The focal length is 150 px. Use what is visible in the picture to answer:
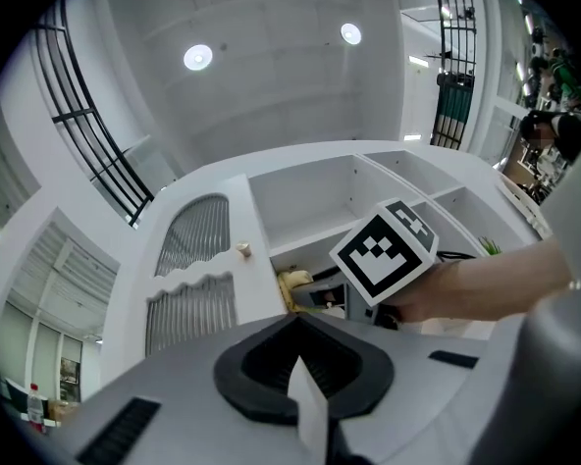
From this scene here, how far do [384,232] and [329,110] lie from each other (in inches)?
160.23

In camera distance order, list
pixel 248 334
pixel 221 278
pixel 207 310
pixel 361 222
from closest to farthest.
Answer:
pixel 248 334, pixel 361 222, pixel 207 310, pixel 221 278

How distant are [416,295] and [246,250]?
0.215 meters

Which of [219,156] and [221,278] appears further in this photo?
[219,156]

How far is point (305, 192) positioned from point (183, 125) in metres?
3.443

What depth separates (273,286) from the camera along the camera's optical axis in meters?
0.189

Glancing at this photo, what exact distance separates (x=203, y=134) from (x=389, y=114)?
15.603 ft

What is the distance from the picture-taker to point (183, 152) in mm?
2585

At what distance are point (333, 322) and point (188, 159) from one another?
386.5 cm

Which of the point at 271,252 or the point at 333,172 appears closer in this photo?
the point at 271,252

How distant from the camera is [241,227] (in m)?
0.275

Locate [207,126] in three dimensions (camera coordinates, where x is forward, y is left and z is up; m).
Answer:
(2.475, 1.715, 2.200)

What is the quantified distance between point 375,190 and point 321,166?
20.5 centimetres

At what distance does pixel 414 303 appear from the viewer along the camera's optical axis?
0.106 meters

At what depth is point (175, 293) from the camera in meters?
0.203

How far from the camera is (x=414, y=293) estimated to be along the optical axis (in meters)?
0.103

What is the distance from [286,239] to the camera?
0.561m

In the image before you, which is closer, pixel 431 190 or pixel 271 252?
pixel 271 252

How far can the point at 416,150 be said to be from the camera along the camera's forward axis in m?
1.061

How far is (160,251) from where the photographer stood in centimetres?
27.2

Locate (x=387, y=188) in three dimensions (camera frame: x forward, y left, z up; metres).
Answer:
(0.396, -0.294, 0.136)

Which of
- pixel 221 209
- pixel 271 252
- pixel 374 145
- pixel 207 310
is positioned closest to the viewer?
pixel 207 310

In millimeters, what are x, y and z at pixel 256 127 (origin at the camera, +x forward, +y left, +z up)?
(2834, 750, 2311)
